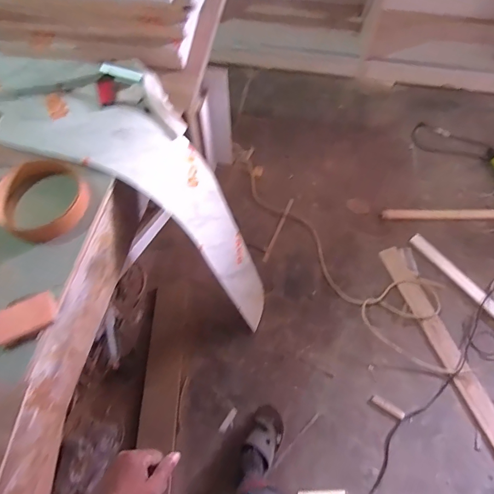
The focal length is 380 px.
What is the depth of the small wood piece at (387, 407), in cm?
136.3
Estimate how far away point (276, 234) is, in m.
1.708
